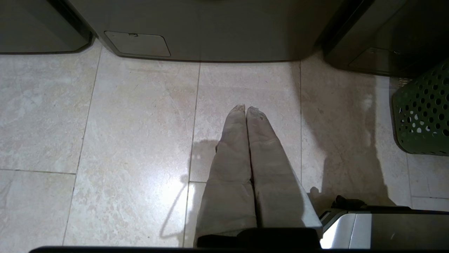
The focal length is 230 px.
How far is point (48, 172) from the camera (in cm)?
68.3
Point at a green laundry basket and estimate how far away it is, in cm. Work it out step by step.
Position in the image: (421, 97)
Edges: (420, 76), (420, 153)
Span in pixels = 153 − 76 = 77 px
True span ≈ 21.2 cm
Depth = focal length × true span ÷ span in pixels = 230 × 21.2 ÷ 77 = 63.3 cm
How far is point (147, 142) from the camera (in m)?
0.698
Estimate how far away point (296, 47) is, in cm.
66.3
